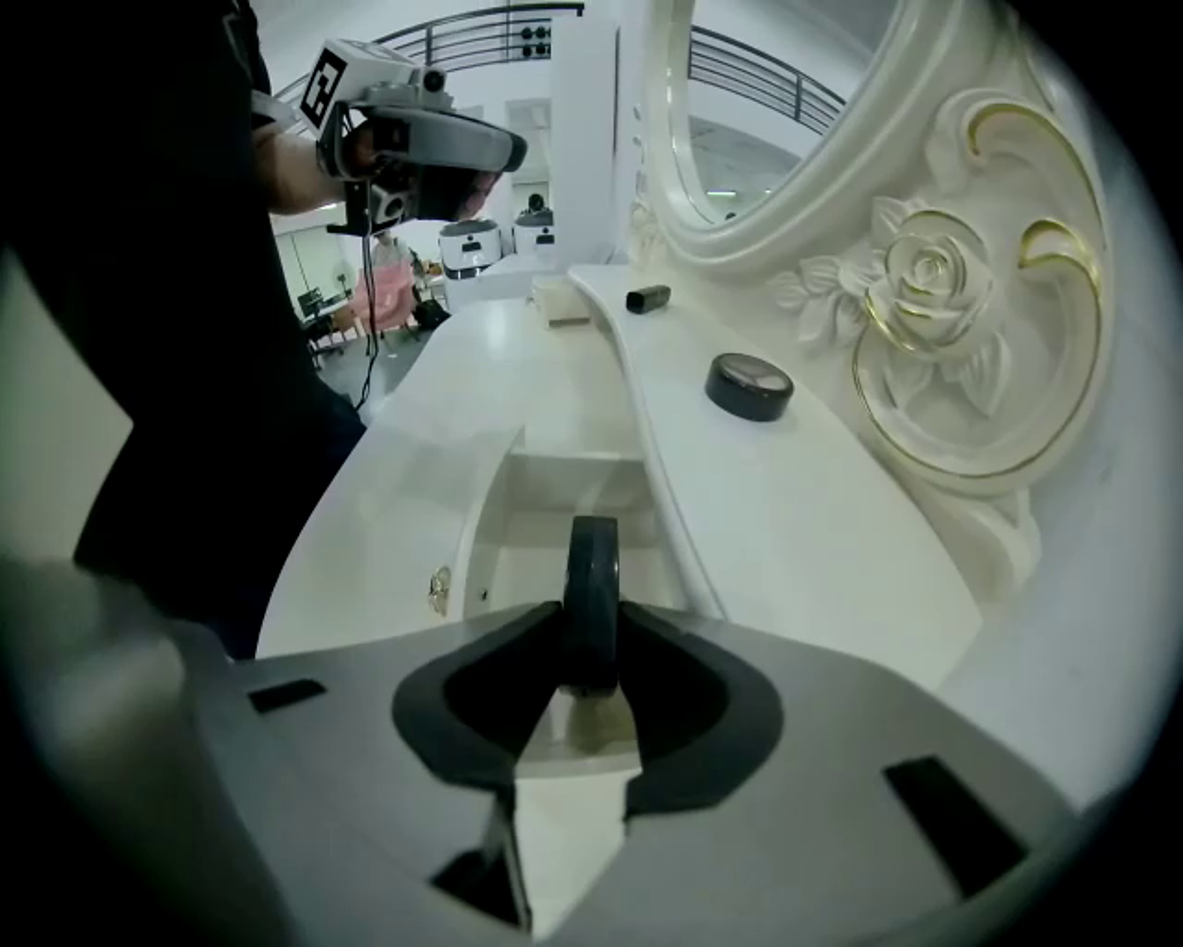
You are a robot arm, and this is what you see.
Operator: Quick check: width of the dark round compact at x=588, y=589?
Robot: 0.023 meters
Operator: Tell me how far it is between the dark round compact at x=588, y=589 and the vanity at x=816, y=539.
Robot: 0.094 meters
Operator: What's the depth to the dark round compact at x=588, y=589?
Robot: 0.109 meters
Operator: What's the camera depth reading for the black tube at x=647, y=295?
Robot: 0.252 meters
